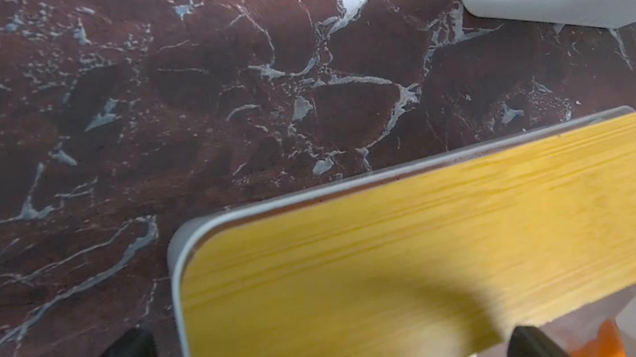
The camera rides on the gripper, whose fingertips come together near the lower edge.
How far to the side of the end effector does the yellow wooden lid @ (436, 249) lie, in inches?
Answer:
1.1 inches right, approximately.
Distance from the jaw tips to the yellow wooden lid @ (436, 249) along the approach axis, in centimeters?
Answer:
1.3 centimeters.
